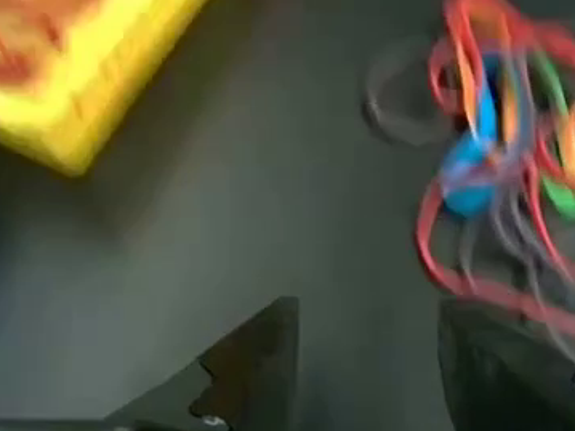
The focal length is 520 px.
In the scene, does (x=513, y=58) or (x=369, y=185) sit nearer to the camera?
(x=369, y=185)

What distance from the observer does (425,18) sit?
9.17 inches

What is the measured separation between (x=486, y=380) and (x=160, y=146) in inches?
5.60

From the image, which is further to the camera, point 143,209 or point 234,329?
point 143,209

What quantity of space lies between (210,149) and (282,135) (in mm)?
28

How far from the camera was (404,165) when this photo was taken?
0.202 m

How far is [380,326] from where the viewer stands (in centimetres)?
17.6

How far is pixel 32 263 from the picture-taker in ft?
0.545

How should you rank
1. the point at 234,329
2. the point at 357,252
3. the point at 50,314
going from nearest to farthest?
the point at 234,329, the point at 50,314, the point at 357,252

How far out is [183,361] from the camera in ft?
0.242

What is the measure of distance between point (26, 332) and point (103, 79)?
7.9 cm

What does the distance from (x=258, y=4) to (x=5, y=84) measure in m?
0.103

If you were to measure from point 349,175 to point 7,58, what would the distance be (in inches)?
5.07

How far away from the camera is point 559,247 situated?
19.6cm

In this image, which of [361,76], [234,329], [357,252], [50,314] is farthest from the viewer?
[361,76]

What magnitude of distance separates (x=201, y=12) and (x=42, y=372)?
0.483ft

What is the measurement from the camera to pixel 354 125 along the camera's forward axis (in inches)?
8.08

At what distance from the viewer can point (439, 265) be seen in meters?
0.187

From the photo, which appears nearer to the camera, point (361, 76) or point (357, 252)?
point (357, 252)

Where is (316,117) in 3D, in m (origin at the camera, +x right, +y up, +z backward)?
(0.011, 0.038, -0.204)

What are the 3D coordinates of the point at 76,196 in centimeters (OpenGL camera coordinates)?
(-7.1, 0.6, -17.7)

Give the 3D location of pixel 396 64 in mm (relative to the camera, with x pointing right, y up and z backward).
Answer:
(46, 64, -220)

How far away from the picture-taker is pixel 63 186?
0.178 m
